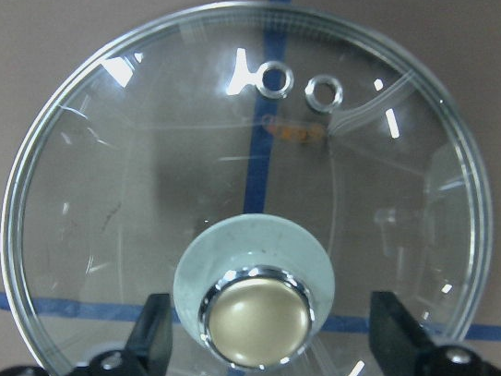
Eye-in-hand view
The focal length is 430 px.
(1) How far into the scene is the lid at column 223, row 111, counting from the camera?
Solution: Somewhere near 0.198 metres.
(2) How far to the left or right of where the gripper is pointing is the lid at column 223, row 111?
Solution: From here, 0.020 metres to the left.
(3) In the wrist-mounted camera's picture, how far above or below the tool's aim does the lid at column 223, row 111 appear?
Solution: A correction of 0.074 metres up.
